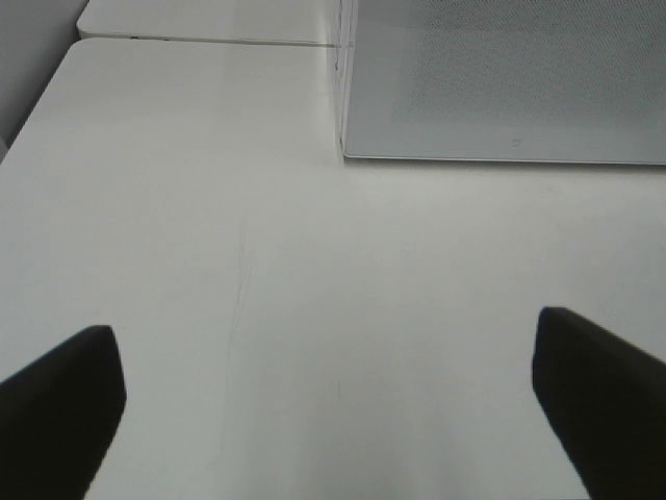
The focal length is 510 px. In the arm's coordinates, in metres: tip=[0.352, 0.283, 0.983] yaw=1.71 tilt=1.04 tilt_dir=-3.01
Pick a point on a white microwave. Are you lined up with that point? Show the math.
White microwave: at (514, 80)
Where the gripper would land, going straight down: below the image
Offset right in the image ≈ 0.168 m
Offset up in the image ≈ 0.338 m
Image right, in the arm's axes = (cos(yaw), sin(yaw)) = (cos(1.71), sin(1.71)) = (-0.139, 0.990)
Image up, in the arm's axes = (-sin(yaw), cos(yaw)) = (-0.990, -0.139)
Move = offset right × image right + offset up × image up = 0.168 × (-0.139, 0.990) + 0.338 × (-0.990, -0.139) = (-0.358, 0.119) m
Target = tip + move = (0.352, 0.283) + (-0.358, 0.119) = (-0.006, 0.402) m
Length of the move = √((-0.358)² + 0.119²) = 0.377 m
Lined up (within 0.02 m)? 0.377 ≥ 0.02, so no
